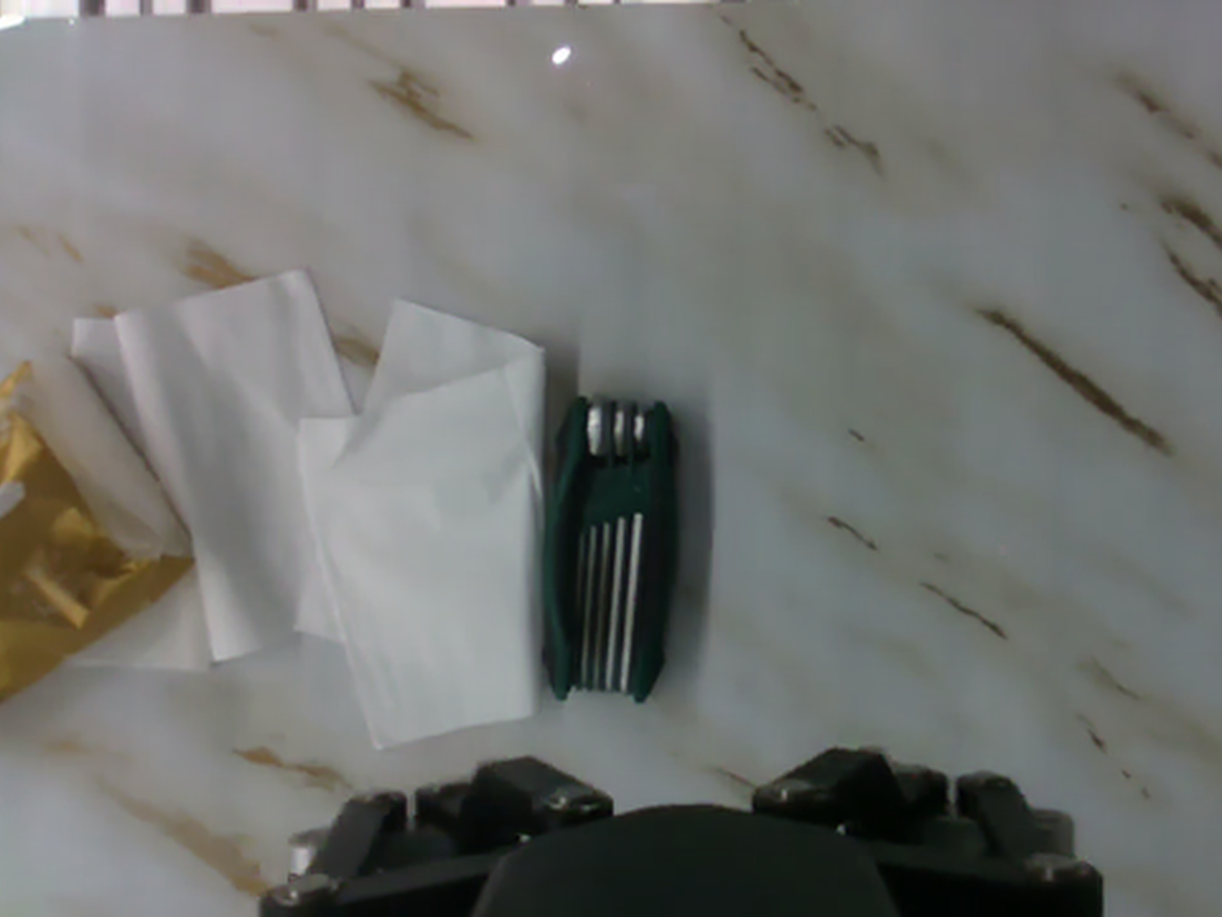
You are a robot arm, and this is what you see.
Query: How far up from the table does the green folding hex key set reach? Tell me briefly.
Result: I'd say 2.1 cm.
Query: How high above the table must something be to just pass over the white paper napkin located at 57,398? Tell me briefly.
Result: It reaches 3.3 cm.
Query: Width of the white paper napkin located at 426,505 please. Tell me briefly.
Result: Looks like 8.4 cm.
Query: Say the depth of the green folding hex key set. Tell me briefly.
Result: About 41.9 cm from the camera.
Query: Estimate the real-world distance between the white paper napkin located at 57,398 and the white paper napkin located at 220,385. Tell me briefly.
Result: 5.4 cm
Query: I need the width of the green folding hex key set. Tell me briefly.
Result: Probably around 4.8 cm.
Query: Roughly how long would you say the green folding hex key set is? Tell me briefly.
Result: I make the green folding hex key set about 10.5 cm.
